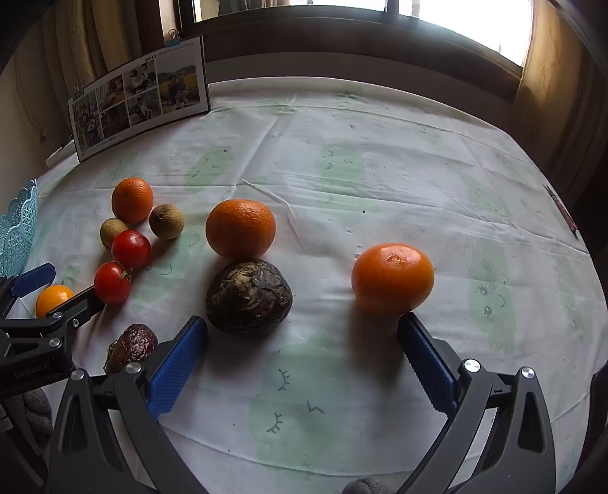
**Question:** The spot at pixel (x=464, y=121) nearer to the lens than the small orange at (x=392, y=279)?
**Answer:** Nope.

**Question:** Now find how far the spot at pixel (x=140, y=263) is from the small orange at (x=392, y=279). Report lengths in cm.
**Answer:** 14.8

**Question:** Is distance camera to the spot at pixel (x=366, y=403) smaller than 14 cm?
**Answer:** Yep.

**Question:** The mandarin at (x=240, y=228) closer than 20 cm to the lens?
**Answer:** Yep.

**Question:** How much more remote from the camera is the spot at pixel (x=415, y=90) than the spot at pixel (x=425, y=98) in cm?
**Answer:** 18.7

